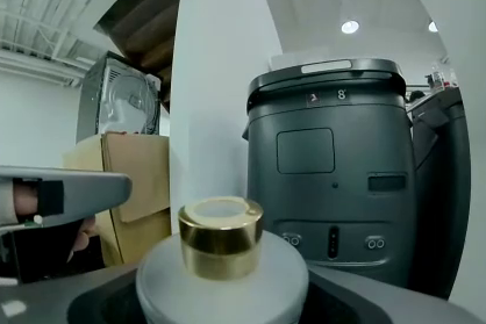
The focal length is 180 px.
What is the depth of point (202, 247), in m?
0.068
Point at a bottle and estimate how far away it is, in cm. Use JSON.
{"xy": [223, 322], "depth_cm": 5.7}
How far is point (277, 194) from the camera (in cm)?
49.9
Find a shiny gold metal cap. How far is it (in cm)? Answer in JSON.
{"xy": [221, 235], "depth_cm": 6.6}
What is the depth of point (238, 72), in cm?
89.5
